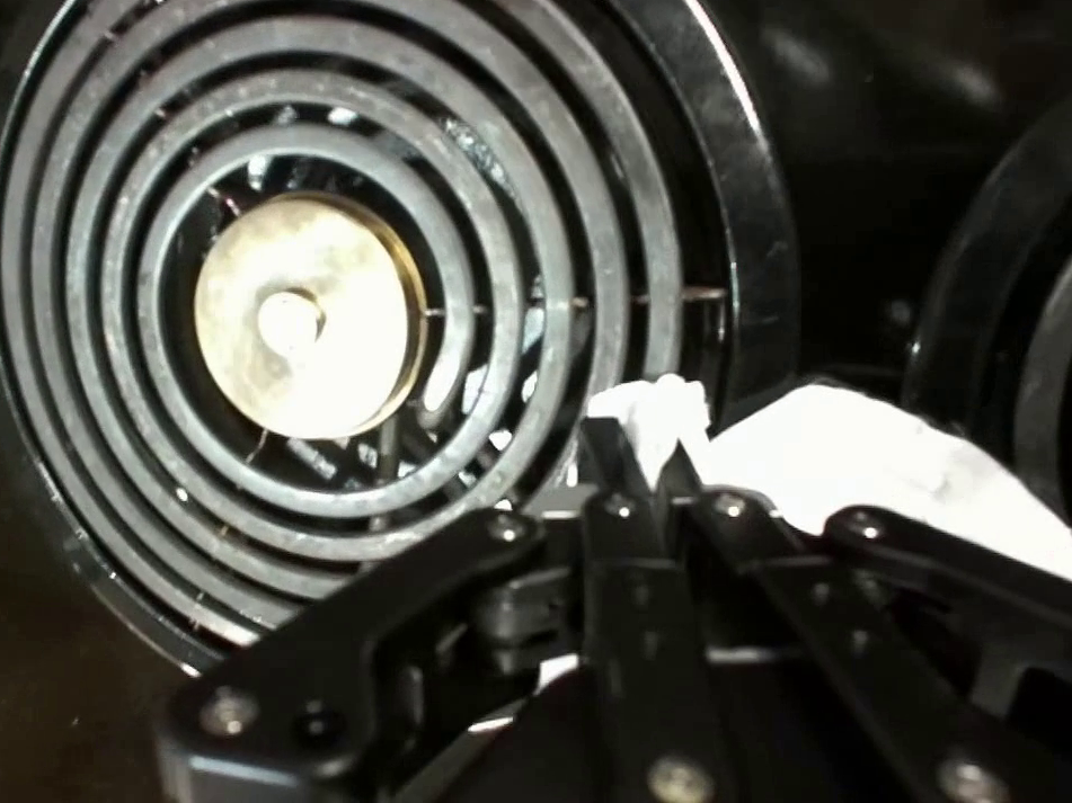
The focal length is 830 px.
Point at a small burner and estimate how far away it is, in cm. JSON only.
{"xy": [309, 286], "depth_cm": 20.7}
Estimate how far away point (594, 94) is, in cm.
17.9
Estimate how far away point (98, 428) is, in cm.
24.3
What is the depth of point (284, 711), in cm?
8.6
